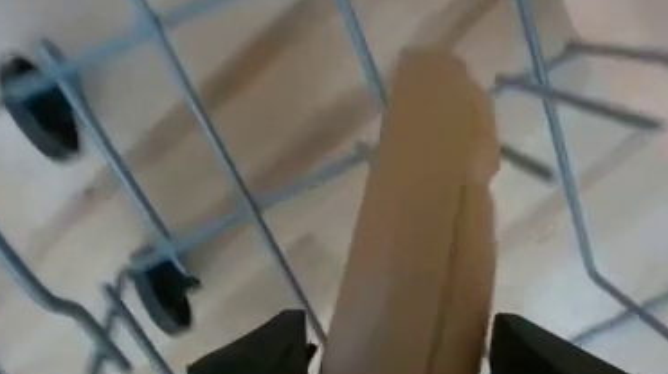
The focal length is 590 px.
Tell me whether the point at (285, 164) is closer to the camera than the point at (71, 159).

Nope.

I want to know how far the point at (544, 299) is from the point at (359, 193). I need it in centimeters.

13.4 centimeters.

Report the point-to-point distance between the point at (152, 290) and the point at (285, 164). I need it in centimeters.

8.8 centimeters.

Taking depth into account, what's the distance between the point at (420, 17) and the point at (460, 47) in centimeters?

2.4 centimeters.

Say the depth of the point at (460, 47). I need it in centimeters.

27.4 centimeters.

